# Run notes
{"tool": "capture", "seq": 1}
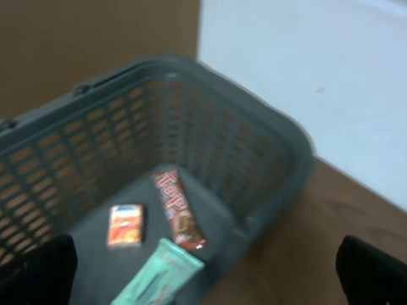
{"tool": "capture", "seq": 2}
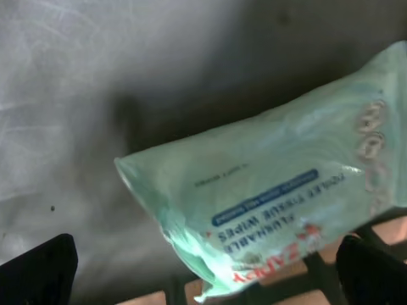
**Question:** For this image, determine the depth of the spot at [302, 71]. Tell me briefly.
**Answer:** Approximately 4.8 inches.

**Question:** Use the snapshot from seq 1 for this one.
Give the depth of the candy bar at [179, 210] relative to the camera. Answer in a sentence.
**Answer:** It's roughly 20.6 inches from the lens.

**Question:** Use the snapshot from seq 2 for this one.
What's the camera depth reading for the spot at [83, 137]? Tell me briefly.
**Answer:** Estimated at 4.5 inches.

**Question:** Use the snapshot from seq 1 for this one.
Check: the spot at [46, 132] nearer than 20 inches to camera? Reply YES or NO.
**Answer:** YES.

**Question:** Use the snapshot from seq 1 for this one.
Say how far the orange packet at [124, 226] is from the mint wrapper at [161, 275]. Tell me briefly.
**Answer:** Around 4.2 inches, point to point.

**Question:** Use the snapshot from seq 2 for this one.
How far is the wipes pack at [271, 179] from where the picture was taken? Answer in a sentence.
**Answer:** The wipes pack at [271, 179] sits about 4.2 inches away.

